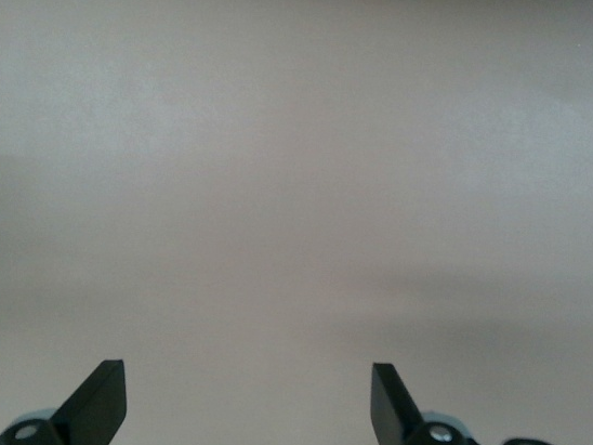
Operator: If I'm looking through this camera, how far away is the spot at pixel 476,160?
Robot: 571 millimetres
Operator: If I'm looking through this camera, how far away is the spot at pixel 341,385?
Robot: 603 millimetres
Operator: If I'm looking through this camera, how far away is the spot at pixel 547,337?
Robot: 600 millimetres
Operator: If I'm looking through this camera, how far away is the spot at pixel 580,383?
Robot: 609 millimetres
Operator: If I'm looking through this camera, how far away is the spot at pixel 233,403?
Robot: 603 millimetres
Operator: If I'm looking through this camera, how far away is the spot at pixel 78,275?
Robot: 578 millimetres
